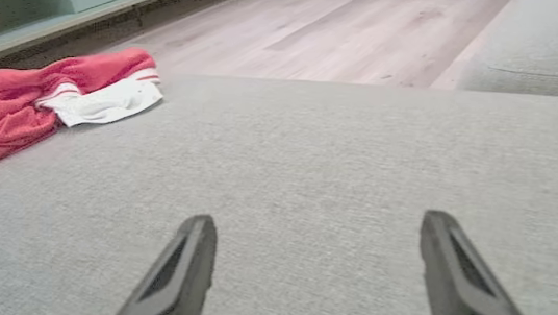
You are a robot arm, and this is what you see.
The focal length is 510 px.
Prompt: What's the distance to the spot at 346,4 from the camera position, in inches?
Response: 94.8

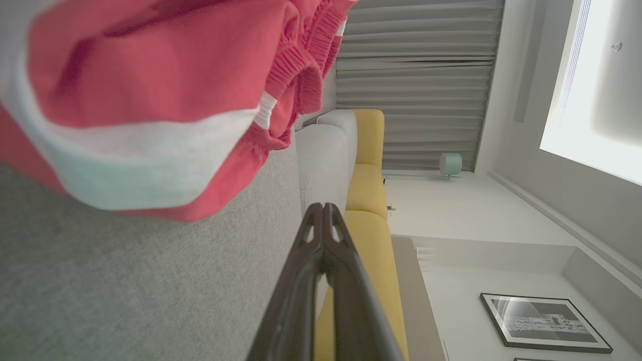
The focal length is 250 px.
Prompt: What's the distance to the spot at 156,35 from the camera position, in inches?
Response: 3.0

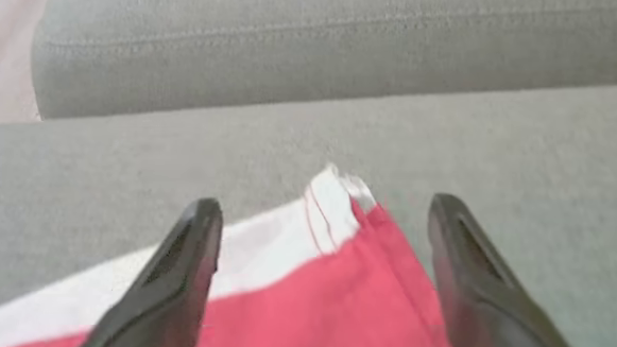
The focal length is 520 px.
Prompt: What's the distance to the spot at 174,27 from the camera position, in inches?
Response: 15.3

